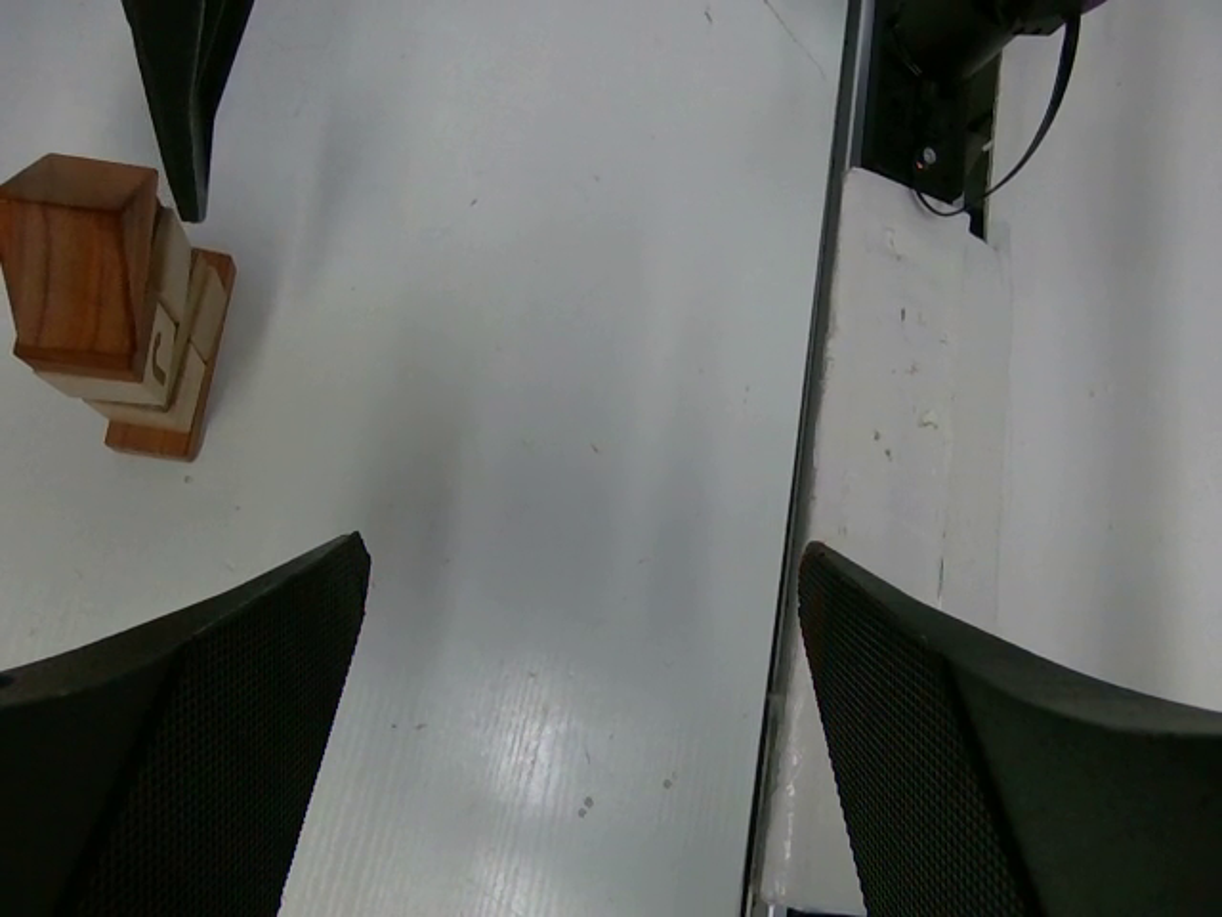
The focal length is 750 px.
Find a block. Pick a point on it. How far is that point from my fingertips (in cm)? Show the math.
Where the fingertips would meet: pixel (578, 552), depth ≈ 14.9 cm
Block: pixel (79, 218), depth ≈ 19.4 cm
Ahead = object depth - fingertip depth = 19.4 - 14.9 = 4.5 cm
Right of the fingertips ≈ -13.3 cm
Down from the fingertips ≈ -8.2 cm
Distance = sqrt(ahead^2 + right^2 + down^2) = sqrt(4.5^2 + (-13.3)^2 + (-8.2)^2) = 16.3 cm
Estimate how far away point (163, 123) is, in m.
0.187
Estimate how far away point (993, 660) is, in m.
0.087
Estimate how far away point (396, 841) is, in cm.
31.0
